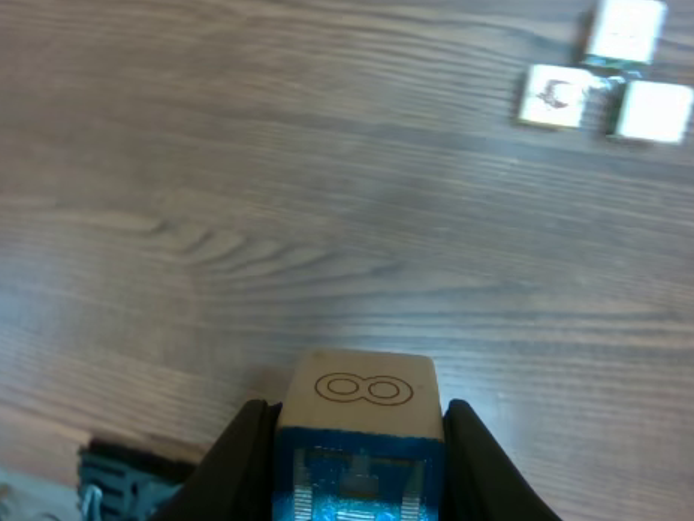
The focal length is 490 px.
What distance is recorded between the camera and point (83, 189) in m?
0.375

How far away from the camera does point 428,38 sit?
0.305 meters

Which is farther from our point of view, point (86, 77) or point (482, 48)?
point (86, 77)

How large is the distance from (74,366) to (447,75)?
0.378 meters

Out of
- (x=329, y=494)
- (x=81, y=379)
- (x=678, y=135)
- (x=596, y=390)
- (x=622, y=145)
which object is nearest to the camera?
(x=329, y=494)

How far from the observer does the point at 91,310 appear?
39.7cm

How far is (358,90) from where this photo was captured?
320mm

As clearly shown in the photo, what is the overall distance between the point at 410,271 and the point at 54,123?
292 mm

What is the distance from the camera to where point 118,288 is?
0.388 meters

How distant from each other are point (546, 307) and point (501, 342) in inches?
1.50

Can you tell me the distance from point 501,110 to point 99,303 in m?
0.338

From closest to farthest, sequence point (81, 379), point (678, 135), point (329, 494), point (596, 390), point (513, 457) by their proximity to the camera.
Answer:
point (329, 494) < point (678, 135) < point (596, 390) < point (513, 457) < point (81, 379)

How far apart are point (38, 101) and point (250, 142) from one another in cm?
17.5

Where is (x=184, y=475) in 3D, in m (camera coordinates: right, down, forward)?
(-0.131, 0.173, 0.390)

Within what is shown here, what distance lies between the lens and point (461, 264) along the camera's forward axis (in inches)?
13.03

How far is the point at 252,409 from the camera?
8.5 cm

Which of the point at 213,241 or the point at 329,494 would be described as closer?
the point at 329,494

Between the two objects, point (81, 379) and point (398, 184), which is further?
point (81, 379)

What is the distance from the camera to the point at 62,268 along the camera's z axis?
1.293 ft

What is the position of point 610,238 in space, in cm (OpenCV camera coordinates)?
(16.8, -1.4, 30.9)

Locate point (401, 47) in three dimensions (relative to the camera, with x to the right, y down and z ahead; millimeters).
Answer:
(35, -136, 309)

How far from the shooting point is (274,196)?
1.137ft

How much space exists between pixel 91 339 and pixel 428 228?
29.2cm
